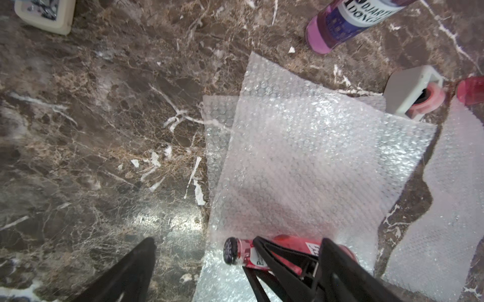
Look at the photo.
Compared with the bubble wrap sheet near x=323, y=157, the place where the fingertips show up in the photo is lower.
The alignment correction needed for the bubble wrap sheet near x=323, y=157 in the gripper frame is 0.144 meters right and 0.049 meters down.
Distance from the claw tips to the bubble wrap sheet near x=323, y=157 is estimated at 0.238 meters.
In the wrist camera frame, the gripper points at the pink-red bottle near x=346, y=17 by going up.
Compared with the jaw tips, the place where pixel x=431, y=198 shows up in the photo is higher.
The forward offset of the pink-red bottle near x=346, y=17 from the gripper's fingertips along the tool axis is 0.176 meters.
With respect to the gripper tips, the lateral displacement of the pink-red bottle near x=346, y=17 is 0.127 meters right.
